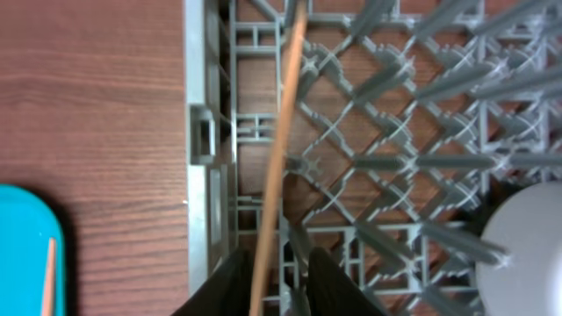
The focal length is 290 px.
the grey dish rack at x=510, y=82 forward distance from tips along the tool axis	0.140 meters.
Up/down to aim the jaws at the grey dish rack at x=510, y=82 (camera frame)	Up.
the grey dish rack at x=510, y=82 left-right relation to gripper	Right.
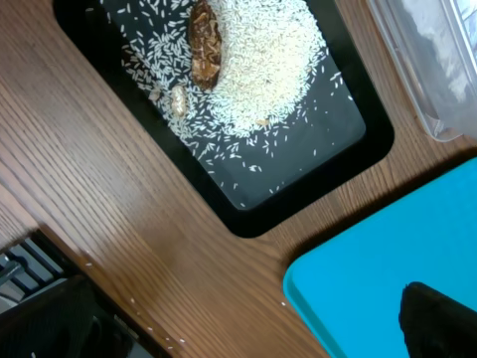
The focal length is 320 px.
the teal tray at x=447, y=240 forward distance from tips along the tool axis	0.265 meters.
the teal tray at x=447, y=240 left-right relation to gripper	Right.
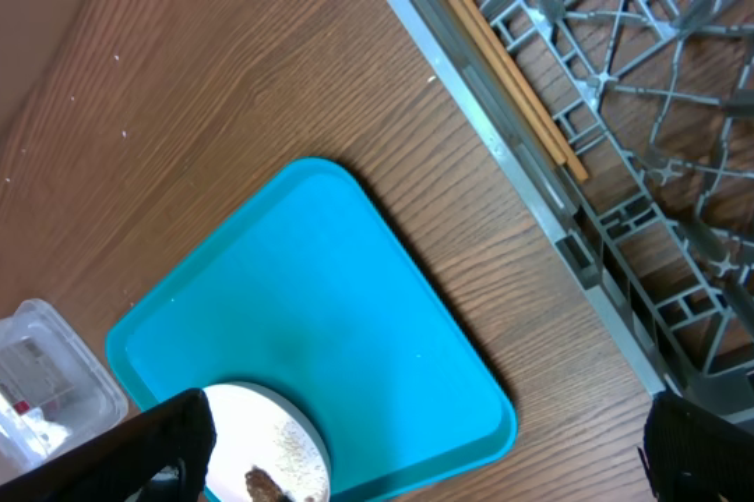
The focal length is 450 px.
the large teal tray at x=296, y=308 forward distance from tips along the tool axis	0.292 meters.
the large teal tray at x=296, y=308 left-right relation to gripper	Left.
